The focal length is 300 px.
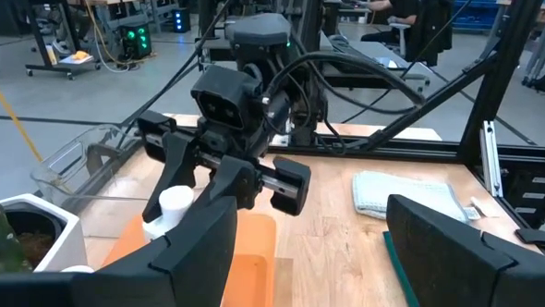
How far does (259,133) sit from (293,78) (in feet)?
0.302

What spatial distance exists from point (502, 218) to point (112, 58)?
454.3 centimetres

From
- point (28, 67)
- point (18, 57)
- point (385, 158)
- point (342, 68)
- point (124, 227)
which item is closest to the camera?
point (124, 227)

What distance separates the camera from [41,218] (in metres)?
0.286

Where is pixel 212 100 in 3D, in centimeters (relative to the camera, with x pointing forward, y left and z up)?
(25.2, 4.9, 4.4)

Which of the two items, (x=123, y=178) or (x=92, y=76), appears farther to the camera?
(x=92, y=76)

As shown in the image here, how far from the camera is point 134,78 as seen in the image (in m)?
3.684

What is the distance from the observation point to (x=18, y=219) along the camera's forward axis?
289 millimetres

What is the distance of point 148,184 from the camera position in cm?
55.0

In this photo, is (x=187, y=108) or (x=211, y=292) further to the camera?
(x=187, y=108)

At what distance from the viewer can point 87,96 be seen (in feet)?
10.316

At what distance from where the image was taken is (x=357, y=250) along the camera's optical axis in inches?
16.77

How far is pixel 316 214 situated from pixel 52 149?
2.451 m

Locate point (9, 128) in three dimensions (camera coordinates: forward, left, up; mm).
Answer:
(2520, 2168, 203)

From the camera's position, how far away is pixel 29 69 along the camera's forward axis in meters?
3.718

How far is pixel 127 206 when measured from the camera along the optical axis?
1.410 ft

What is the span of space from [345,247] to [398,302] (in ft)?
0.321

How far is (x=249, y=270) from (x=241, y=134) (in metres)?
0.208

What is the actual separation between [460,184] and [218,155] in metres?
0.508

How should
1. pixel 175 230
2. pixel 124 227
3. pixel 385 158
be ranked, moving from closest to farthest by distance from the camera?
pixel 175 230 < pixel 124 227 < pixel 385 158

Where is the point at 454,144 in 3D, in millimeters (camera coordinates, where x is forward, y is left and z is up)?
(662, -413, 20)

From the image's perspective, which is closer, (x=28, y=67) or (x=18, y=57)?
(x=28, y=67)

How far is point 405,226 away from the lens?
91mm
